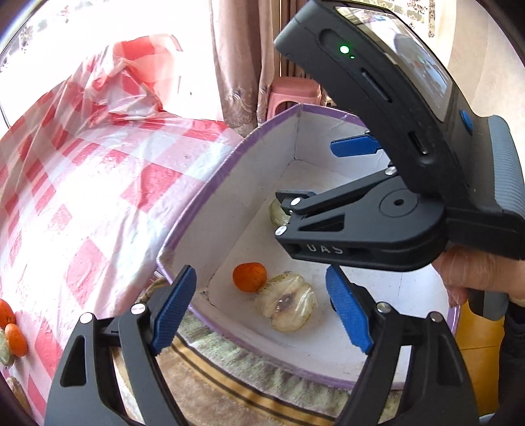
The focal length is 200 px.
Input: For a two-finger grasp, how wide is the orange tangerine located at (249, 276)? Answer in millimetres.
Output: I'd put it at 38 mm.
Input: Estimate the distance that separates the purple-rimmed white box located at (209, 193) and the striped mat located at (229, 377). Answer in millimetres.
Output: Looks like 151 mm.
Input: What's the depth to the purple-rimmed white box located at (209, 193)? Answer in millimetres.
Output: I'd estimate 180 mm.
